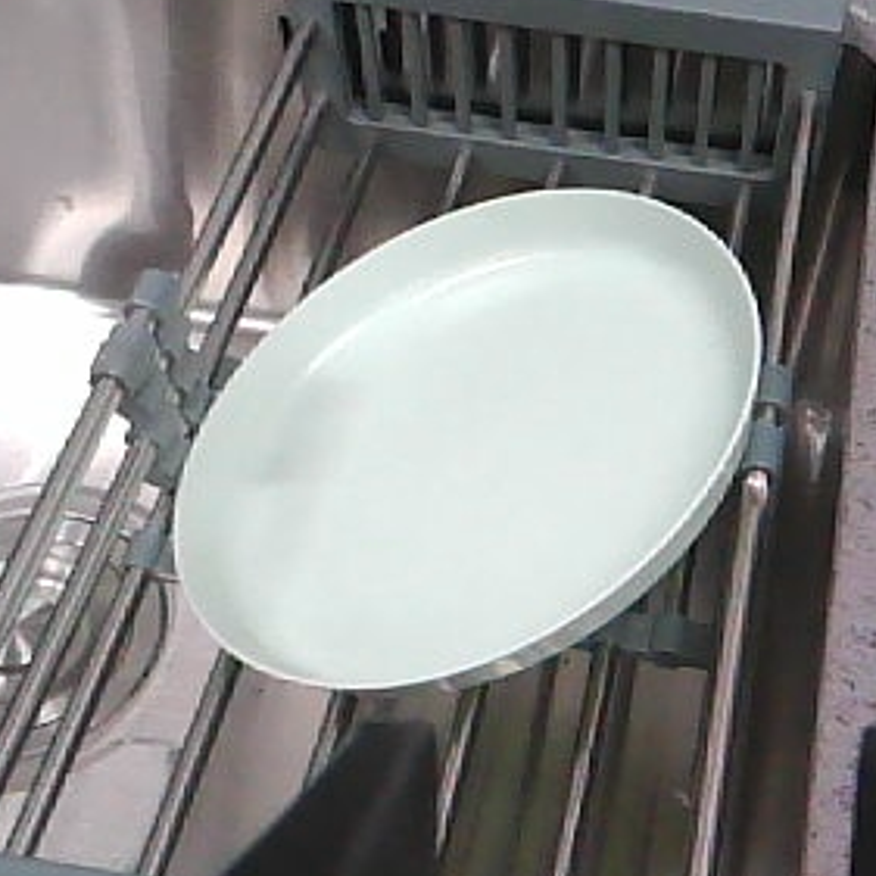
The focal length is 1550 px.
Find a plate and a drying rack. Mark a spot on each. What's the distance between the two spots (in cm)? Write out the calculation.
Plate: pixel (475, 441), depth ≈ 46.2 cm
Drying rack: pixel (550, 32), depth ≈ 53.2 cm
Offset in the image plane ≈ 14.1 cm
Depth offset = 53.2 - 46.2 = 7.0 cm
Straight-line distance = √(offset in the image plane² + depth offset²) = √(14.1² + 7.0²) = 15.7 cm
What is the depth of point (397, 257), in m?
0.505
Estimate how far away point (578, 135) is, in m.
0.572
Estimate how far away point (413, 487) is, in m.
0.458
